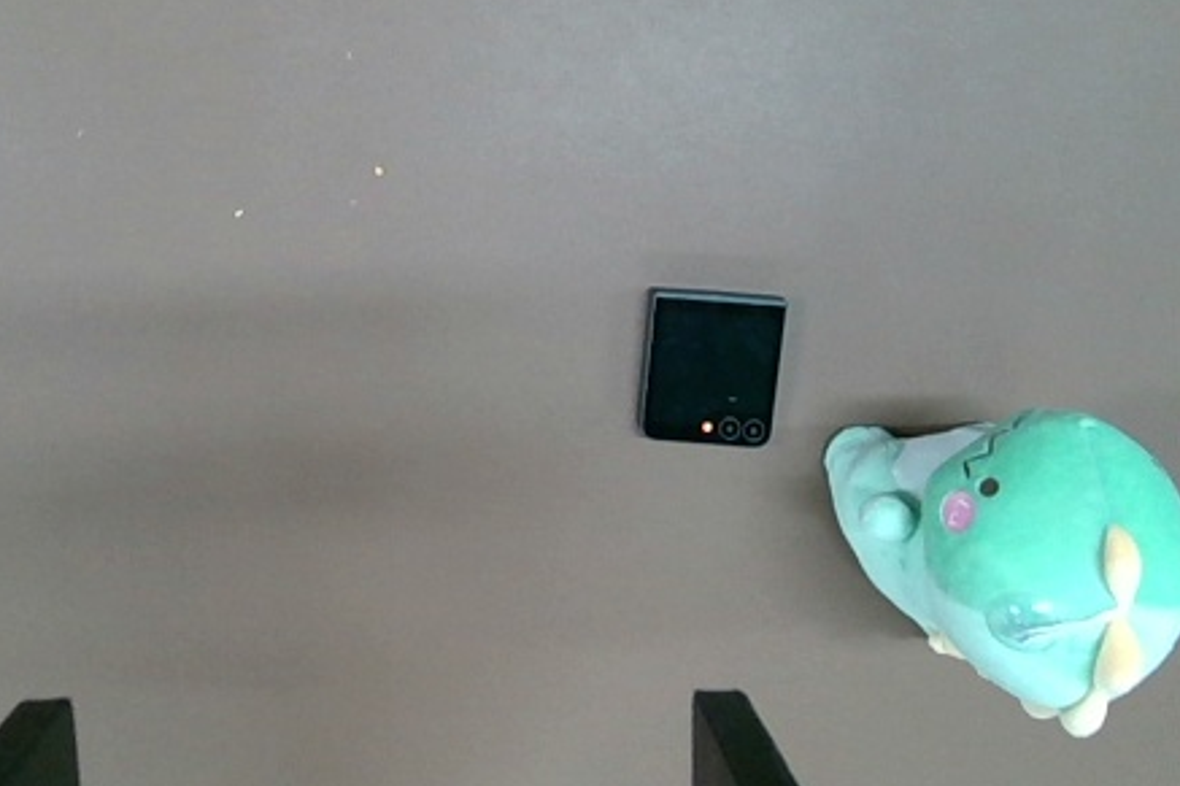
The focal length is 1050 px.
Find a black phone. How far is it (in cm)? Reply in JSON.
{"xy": [714, 344], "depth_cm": 56.8}
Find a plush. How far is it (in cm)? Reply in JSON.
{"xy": [1032, 538], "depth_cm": 41.4}
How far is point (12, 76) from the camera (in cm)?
57.3
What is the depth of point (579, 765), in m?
0.620
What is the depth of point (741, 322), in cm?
56.5
